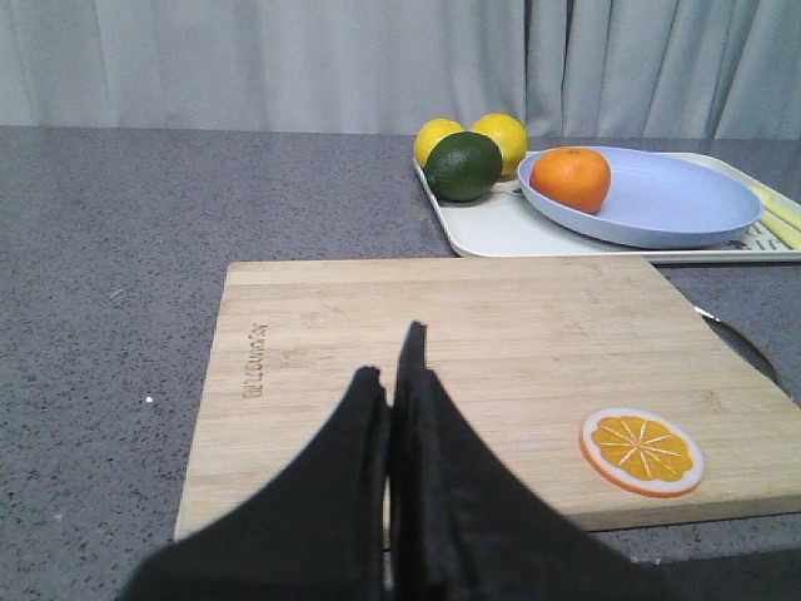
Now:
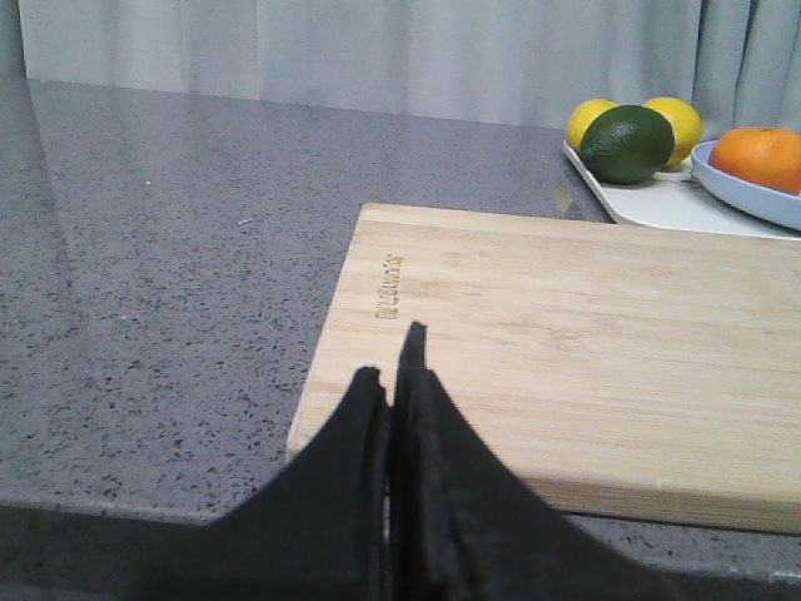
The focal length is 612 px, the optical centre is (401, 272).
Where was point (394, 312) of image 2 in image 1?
[260, 389]
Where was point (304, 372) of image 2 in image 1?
[186, 457]
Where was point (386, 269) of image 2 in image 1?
[251, 341]
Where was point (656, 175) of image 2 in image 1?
[494, 187]
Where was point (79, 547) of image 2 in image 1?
out of view
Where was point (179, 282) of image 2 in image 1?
[61, 376]
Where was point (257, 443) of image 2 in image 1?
[150, 535]
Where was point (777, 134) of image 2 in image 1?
[581, 156]
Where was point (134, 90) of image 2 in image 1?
out of view
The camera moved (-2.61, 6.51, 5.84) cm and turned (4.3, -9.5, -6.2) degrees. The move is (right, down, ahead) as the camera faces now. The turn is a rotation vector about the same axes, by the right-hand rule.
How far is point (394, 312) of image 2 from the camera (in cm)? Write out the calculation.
Same point in image 1: (260, 389)
Lens distortion: small
With the camera's turn undone = (260, 389) rotated by (-4.3, 9.5, 6.2) degrees = (348, 423)
Shift in y = 423 - 312 = 111 px
Pixels from centre = 423 - 272 = 151 px
Depth = (focal length * move down - pixels from centre * move ahead) / shift = (612 * 6.51 - 151 * 5.84) / 111 = (3984.12 - 881.84) / 111 = 3102.28 / 111 = 27.9 cm
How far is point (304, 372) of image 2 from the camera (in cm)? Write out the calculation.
Same point in image 1: (186, 457)
Lens distortion: small
With the camera's turn undone = (186, 457) rotated by (-4.3, 9.5, 6.2) degrees = (270, 480)
Shift in y = 480 - 372 = 108 px
Pixels from centre = 480 - 272 = 208 px
Depth = (focal length * move down - pixels from centre * move ahead) / shift = (612 * 6.51 - 208 * 5.84) / 108 = (3984.12 - 1214.72) / 108 = 2769.4 / 108 = 25.6 cm
